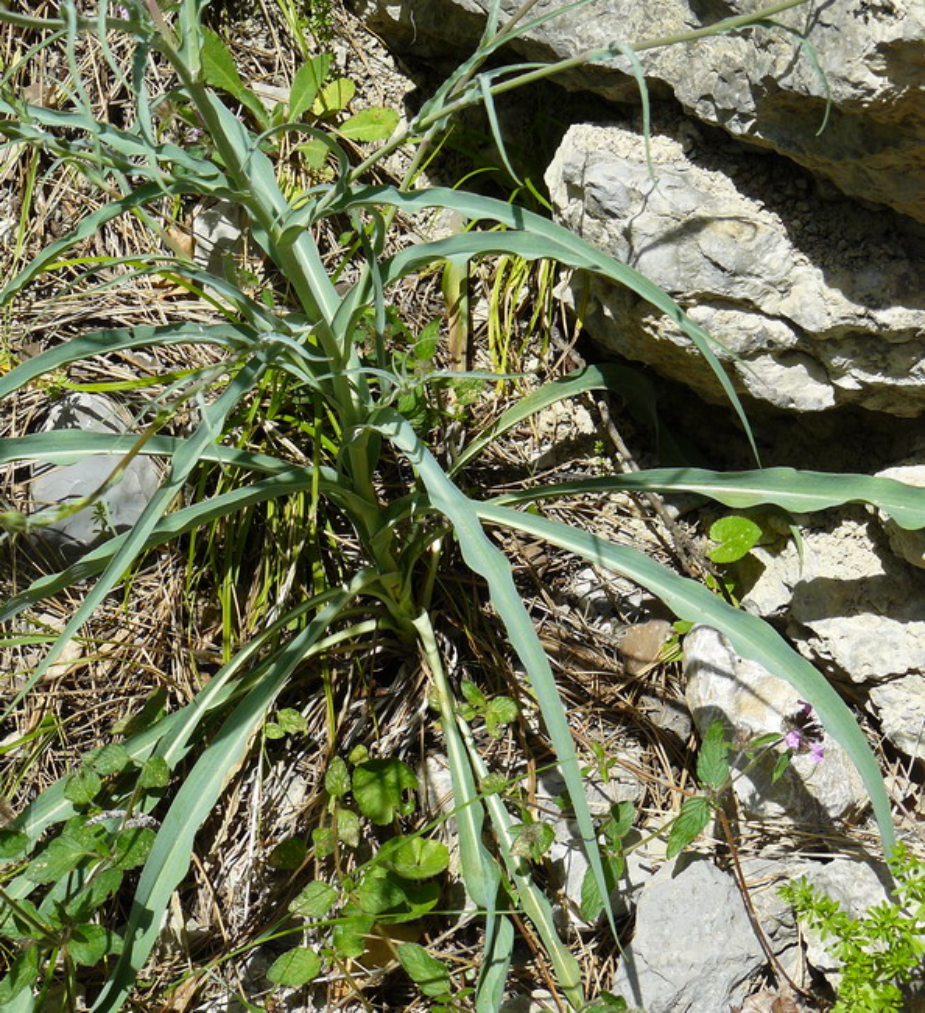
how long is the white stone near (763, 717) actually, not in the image 106 mm
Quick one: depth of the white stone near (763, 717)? 722 mm
